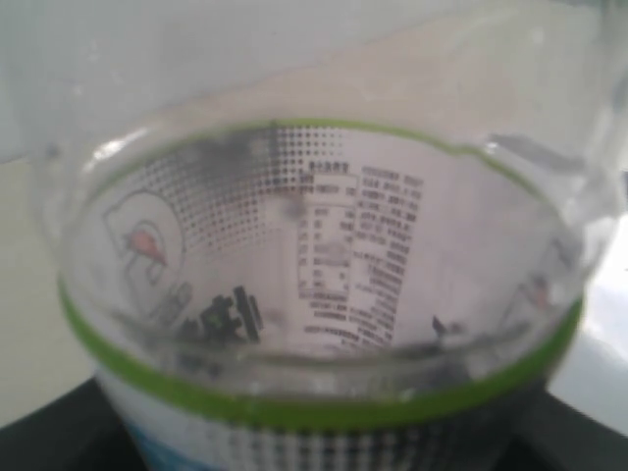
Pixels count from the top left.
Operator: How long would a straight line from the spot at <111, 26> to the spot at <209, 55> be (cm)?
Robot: 9.7 cm
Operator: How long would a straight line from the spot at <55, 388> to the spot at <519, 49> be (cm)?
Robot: 62.4 cm
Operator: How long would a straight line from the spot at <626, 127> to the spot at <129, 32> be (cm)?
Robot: 43.4 cm
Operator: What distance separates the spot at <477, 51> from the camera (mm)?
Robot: 615 mm
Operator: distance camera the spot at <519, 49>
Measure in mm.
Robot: 621 mm
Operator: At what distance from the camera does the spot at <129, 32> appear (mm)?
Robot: 397 mm
